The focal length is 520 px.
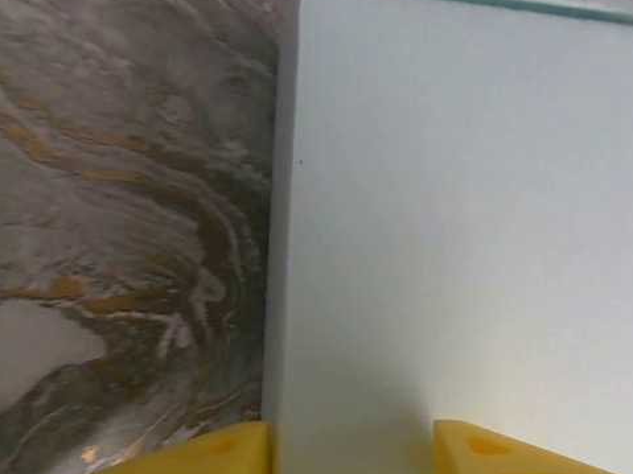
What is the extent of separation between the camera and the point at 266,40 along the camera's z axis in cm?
12.3

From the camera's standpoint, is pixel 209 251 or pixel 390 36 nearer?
pixel 390 36

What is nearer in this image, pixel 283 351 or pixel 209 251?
pixel 283 351

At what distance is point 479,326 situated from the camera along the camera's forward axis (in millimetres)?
94

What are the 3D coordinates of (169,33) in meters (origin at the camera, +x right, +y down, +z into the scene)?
(-0.030, -0.041, 0.108)

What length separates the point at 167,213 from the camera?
0.109 m

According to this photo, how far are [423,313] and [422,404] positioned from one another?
1.6cm

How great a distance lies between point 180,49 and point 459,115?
0.193ft

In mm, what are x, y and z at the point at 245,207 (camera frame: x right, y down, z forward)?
(-16, -7, 121)

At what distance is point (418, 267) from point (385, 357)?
0.017 m

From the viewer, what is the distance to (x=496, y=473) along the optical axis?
0.221 feet

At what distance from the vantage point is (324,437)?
8.6 centimetres

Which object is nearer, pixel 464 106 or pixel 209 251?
pixel 464 106

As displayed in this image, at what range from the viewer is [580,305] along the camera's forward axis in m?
0.100

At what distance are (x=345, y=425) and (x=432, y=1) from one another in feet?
0.251

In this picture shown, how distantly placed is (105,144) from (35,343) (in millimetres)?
39

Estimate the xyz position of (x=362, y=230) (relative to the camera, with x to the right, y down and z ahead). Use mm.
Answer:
(8, -1, 89)

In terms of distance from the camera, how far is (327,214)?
0.088 metres

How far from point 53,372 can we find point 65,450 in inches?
0.60

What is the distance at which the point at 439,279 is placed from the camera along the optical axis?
0.304ft

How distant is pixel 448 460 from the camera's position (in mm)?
74
